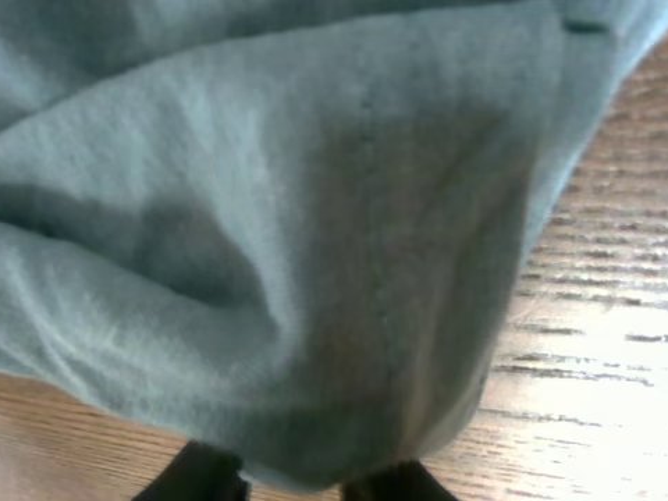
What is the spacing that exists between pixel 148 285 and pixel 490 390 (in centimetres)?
7.0

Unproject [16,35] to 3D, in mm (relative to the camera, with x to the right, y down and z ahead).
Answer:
(-56, -38, 74)

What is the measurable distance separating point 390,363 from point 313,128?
0.04m

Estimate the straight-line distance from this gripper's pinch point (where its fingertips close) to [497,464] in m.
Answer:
0.04

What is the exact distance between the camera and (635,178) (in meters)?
0.07

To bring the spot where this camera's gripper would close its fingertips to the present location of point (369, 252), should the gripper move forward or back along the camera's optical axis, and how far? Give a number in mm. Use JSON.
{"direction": "back", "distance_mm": 22}

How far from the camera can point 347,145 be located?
68mm

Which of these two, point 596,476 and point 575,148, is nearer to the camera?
point 575,148

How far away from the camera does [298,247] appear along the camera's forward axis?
73mm

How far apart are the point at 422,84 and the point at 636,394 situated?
0.07 metres

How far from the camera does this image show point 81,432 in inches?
4.89

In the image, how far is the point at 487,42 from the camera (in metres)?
0.06

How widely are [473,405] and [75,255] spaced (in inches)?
3.32

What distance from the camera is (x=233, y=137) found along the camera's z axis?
7.0 cm

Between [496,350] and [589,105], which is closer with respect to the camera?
[589,105]

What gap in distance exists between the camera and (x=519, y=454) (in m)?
0.10

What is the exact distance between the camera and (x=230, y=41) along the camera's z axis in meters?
0.07

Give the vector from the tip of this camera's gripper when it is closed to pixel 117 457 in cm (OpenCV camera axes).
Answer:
(-5.4, 2.5, 3.0)

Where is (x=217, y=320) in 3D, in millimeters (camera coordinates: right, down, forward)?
(-21, 13, 80)

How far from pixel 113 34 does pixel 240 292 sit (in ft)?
0.16

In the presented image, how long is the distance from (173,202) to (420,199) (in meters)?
0.04

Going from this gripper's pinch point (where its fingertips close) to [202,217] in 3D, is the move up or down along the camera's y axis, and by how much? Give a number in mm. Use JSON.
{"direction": "up", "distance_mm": 40}

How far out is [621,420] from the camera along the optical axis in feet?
0.29

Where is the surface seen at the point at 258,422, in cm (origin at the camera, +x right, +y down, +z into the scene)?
(-1.3, 3.0, 7.8)

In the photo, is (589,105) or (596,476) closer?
(589,105)
